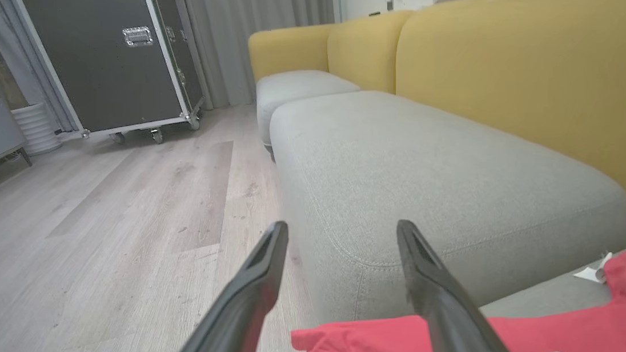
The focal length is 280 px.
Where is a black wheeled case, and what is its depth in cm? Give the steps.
Location: (106, 58)
Edge pixels: (52, 78), (170, 32)
Size in the image = √((170 − 52)² + (78 − 32)²) = 127 px
True size ≈ 75.5 cm
Depth = focal length × true size / size in the image = 280 × 75.5 / 127 = 166.5 cm
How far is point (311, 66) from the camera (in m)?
2.219
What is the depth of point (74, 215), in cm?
119.2
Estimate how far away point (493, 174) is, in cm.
48.1
